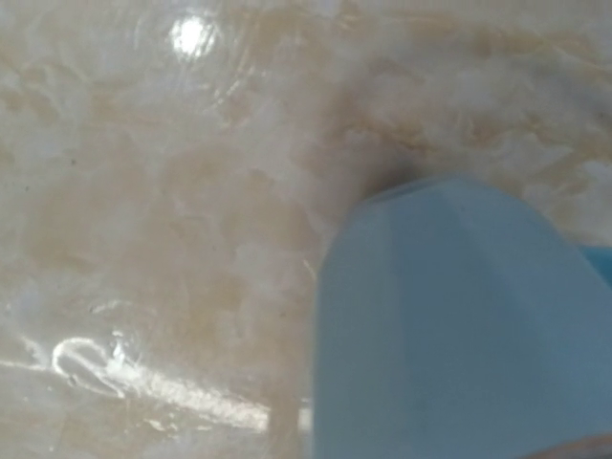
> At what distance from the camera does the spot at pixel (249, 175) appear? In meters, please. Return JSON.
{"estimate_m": 0.161}
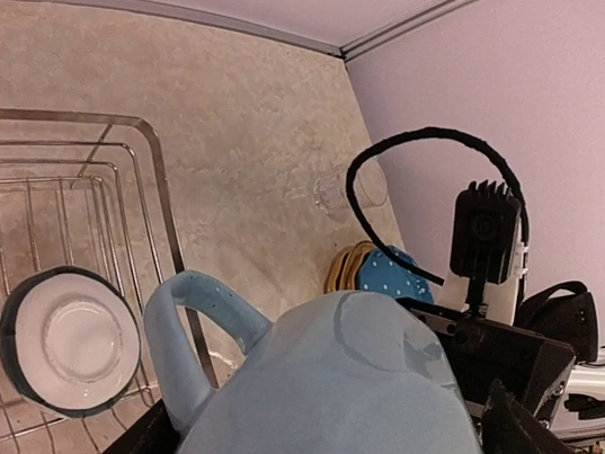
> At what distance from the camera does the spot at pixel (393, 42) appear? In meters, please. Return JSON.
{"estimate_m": 0.811}
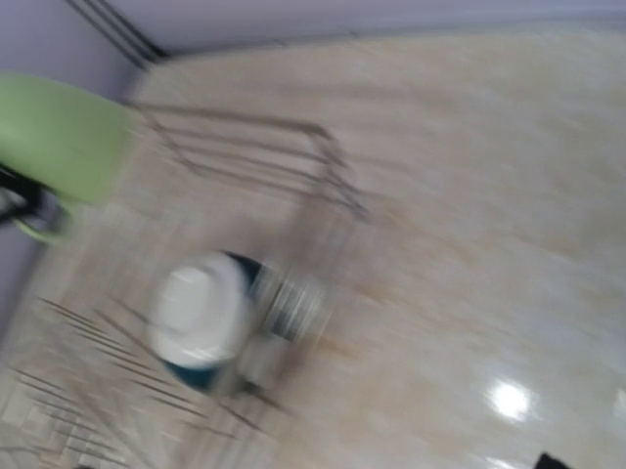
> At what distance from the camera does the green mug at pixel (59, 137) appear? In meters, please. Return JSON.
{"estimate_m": 0.315}
